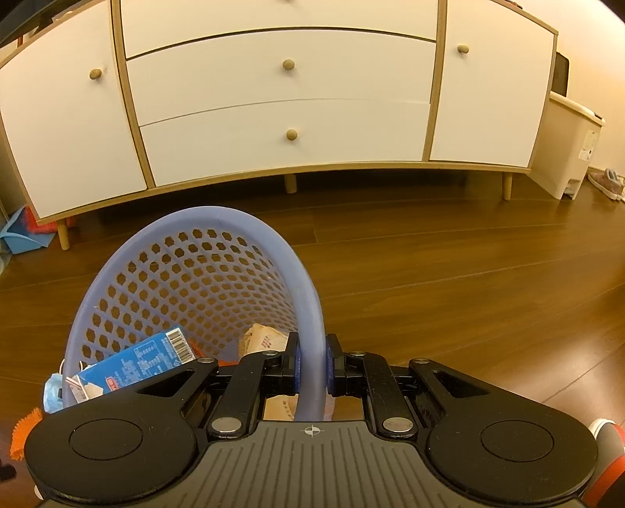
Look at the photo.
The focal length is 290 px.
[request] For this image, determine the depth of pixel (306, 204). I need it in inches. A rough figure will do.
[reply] It's 27 in away.
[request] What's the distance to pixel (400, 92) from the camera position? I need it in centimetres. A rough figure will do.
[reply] Its depth is about 48 cm.
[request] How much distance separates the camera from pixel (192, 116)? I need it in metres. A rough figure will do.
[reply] I'd say 0.46 m.
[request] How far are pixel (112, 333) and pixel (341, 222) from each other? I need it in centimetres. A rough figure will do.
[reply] approx 53 cm
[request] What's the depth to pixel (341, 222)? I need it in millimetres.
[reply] It's 641 mm away.
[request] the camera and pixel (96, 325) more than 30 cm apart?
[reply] No.
